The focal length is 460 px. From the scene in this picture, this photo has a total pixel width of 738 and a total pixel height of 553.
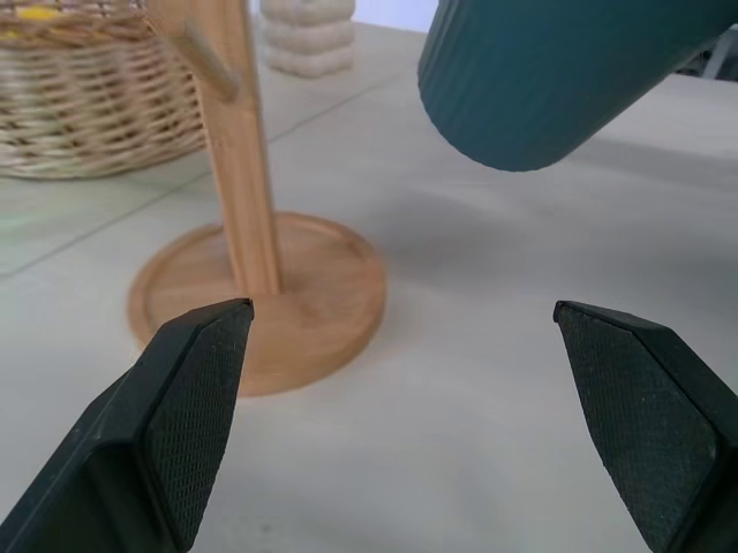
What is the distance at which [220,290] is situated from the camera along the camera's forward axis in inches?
8.87

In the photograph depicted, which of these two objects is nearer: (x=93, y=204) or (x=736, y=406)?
(x=736, y=406)

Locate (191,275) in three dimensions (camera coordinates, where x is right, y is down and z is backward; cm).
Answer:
(-9.1, -0.1, -23.4)

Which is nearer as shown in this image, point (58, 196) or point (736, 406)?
point (736, 406)

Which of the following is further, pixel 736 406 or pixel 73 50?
pixel 73 50

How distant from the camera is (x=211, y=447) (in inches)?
3.05

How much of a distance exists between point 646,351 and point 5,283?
29.7cm

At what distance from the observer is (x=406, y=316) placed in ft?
0.77

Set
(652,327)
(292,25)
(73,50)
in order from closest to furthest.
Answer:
(652,327) < (73,50) < (292,25)

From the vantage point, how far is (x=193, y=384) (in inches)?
2.76

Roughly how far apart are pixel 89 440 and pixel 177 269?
193 mm

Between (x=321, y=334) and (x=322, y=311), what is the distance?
1.4 centimetres

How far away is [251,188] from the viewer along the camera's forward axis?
186 mm

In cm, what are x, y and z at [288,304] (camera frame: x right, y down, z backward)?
(-3.9, 1.3, -22.2)

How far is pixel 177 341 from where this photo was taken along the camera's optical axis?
0.07 meters

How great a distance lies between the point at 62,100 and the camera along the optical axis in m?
0.29

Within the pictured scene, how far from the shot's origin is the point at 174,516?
0.209 feet

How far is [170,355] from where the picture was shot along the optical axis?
69 millimetres

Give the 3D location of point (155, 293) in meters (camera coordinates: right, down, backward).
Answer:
(-0.106, 0.008, -0.223)

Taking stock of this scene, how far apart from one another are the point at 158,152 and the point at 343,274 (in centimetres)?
19.7

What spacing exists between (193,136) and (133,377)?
1.104 feet

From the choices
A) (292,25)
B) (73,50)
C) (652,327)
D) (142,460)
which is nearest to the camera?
(142,460)
